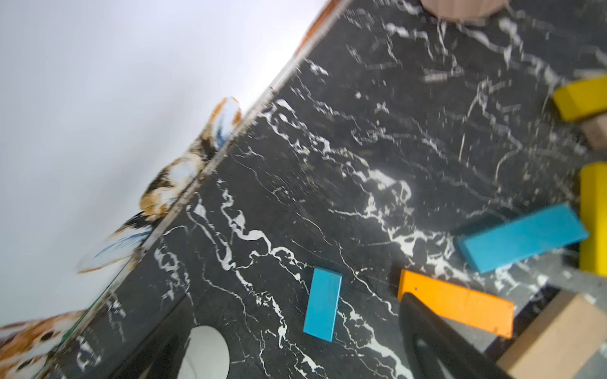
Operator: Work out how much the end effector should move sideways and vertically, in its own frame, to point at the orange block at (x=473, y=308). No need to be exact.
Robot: 16 cm to the right, then 9 cm down
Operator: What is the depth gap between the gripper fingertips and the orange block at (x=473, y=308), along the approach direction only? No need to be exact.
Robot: ~6 cm
